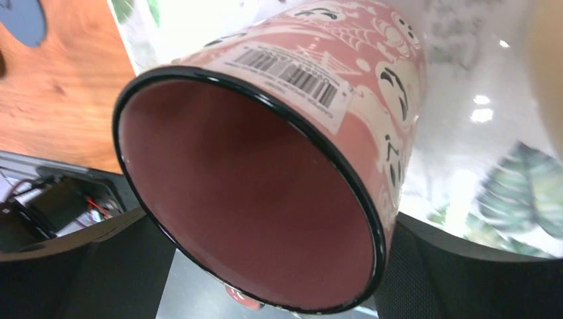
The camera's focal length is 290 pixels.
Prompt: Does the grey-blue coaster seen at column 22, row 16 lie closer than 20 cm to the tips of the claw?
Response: no

